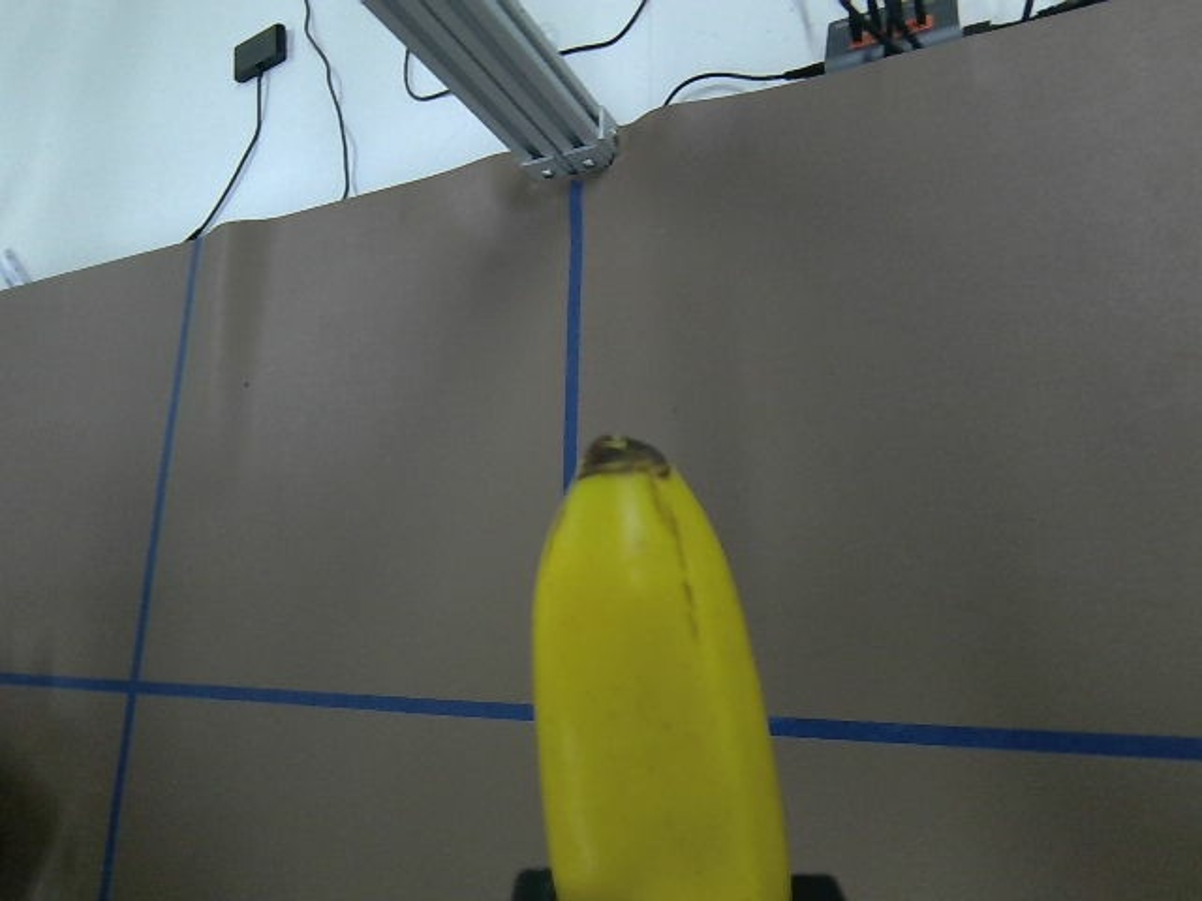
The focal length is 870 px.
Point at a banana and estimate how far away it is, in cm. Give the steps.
Position in the image: (658, 768)
Edge pixels: (534, 686), (752, 662)
Size in the image = √((752 - 534)² + (686 - 662)²) = 219 px
Real size ≈ 3.6 cm
Depth = focal length × real size / size in the image = 870 × 3.6 / 219 = 14.3 cm
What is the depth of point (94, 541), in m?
0.76
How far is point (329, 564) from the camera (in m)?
0.64
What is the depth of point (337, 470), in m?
0.66
